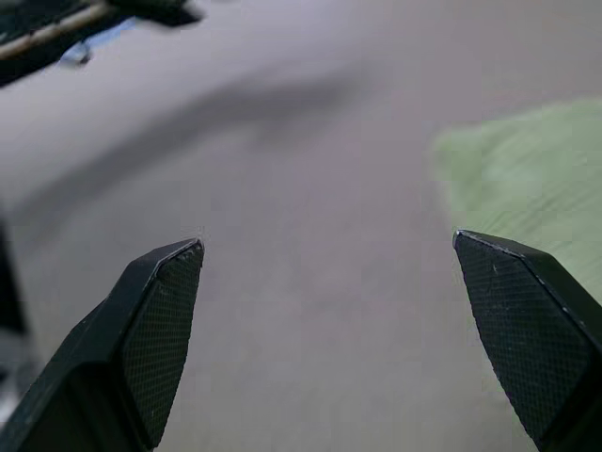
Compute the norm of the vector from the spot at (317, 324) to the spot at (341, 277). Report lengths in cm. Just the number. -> 3.1
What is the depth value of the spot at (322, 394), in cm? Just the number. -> 17.2
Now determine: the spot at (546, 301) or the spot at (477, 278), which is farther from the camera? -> spot at (477, 278)
